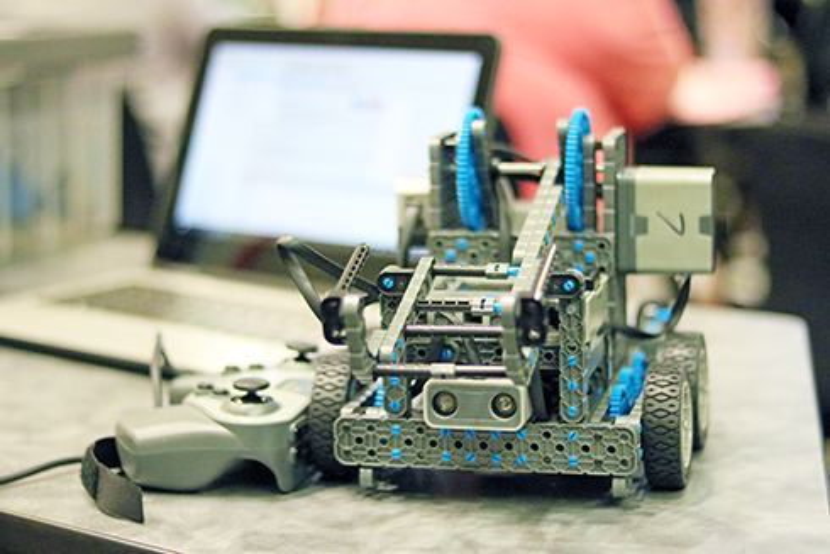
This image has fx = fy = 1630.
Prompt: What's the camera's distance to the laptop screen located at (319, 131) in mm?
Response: ~1258 mm

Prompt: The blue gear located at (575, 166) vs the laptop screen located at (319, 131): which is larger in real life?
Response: The laptop screen

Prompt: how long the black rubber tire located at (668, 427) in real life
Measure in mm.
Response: ~66 mm

